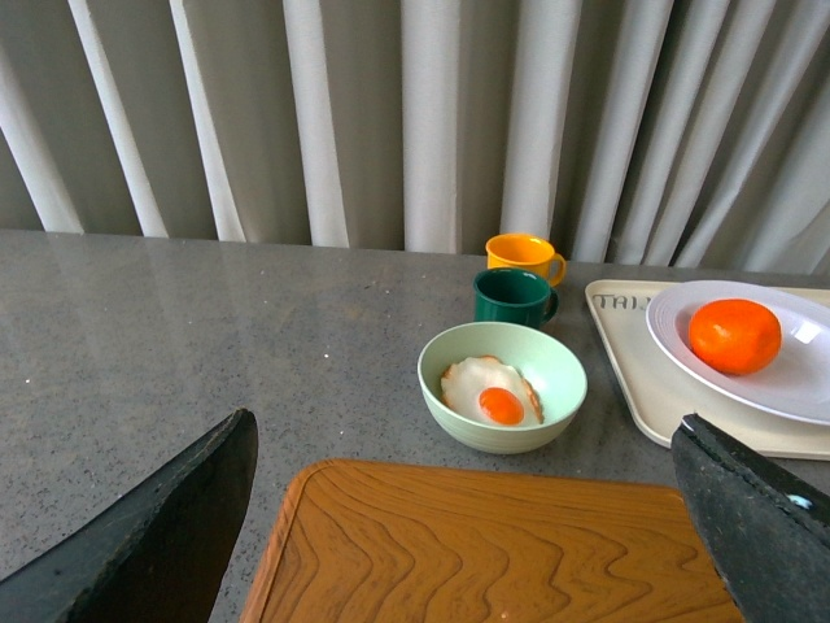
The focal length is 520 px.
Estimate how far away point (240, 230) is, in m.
0.700
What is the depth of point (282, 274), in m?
0.650
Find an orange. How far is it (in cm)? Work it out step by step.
Location: (733, 331)
Edges: (735, 299), (735, 374)
Span in the image = 374 − 299 = 75 px
Actual span ≈ 7.0 cm
Distance from the camera = focal length × actual span / span in the image = 520 × 7.0 / 75 = 48.5 cm
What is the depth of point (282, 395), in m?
0.457
